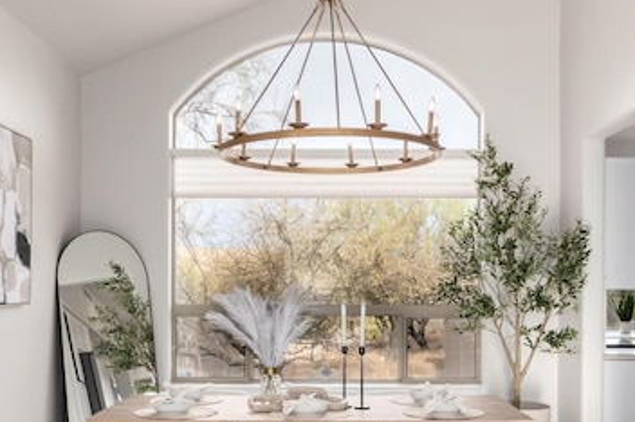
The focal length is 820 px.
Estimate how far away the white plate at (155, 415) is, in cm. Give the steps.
Edge pixels: (133, 413), (216, 413)
Actual span ≈ 36.6 cm
Span in the image = 216 − 133 = 83 px
Depth = focal length × actual span ÷ span in the image = 820 × 36.6 ÷ 83 = 361.6 cm
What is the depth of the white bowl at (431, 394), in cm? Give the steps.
Edge pixels: (412, 400), (448, 389)
Actual span ≈ 18.3 cm
Span in the image = √((448 − 412)² + (400 − 389)²) = 38 px
Depth = focal length × actual span ÷ span in the image = 820 × 18.3 ÷ 38 = 394.9 cm
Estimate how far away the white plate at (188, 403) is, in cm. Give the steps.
Edge pixels: (150, 404), (218, 402)
Actual span ≈ 32.7 cm
Span in the image = √((218 − 150)² + (404 − 402)²) = 68 px
Depth = focal length × actual span ÷ span in the image = 820 × 32.7 ÷ 68 = 394.3 cm
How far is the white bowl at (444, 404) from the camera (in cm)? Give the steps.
Edge pixels: (423, 408), (460, 406)
Actual span ≈ 16.6 cm
Span in the image = √((460 − 423)² + (408 − 406)²) = 37 px
Depth = focal length × actual span ÷ span in the image = 820 × 16.6 ÷ 37 = 367.9 cm
